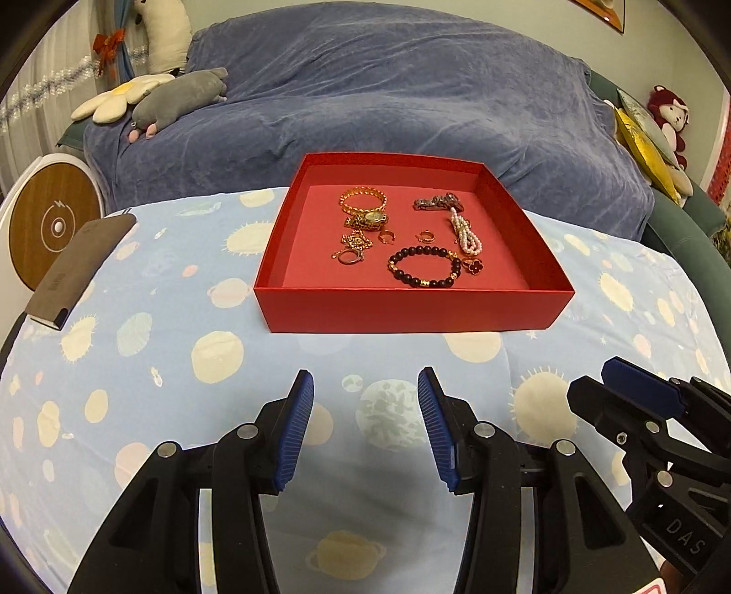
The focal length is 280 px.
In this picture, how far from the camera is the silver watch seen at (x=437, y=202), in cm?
31.8 centimetres

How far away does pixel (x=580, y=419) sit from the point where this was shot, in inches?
6.5 inches

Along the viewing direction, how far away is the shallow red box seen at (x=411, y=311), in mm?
192 millimetres

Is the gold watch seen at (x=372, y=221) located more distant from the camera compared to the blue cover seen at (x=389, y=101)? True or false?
false

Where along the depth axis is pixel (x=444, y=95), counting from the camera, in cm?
80.1 centimetres

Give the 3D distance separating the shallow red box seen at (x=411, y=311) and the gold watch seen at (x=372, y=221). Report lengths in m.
0.129 metres

